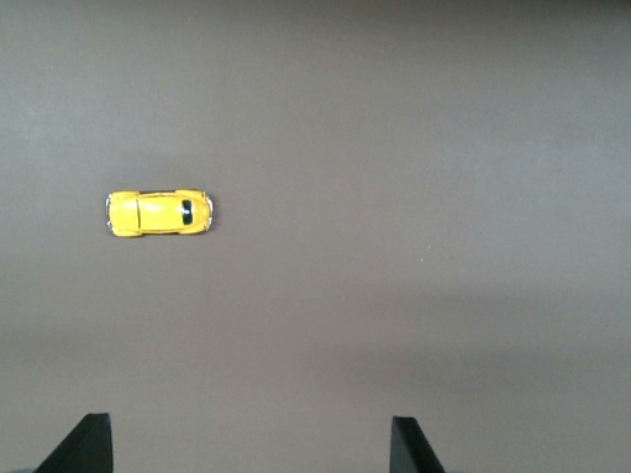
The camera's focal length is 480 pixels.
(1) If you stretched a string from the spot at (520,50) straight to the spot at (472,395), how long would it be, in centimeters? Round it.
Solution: roughly 38 cm
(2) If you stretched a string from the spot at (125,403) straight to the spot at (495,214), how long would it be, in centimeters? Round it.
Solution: roughly 46 cm
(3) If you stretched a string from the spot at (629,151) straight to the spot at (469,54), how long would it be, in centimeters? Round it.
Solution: roughly 21 cm
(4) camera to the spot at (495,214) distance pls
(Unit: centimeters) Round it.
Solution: That's 54 cm.
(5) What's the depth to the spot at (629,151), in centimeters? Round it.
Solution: The depth is 54 cm.
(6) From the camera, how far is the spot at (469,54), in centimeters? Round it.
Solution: Maybe 52 cm.
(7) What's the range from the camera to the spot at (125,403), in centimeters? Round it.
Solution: The spot at (125,403) sits about 52 cm away.
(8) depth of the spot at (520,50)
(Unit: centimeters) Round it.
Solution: It's 52 cm away.
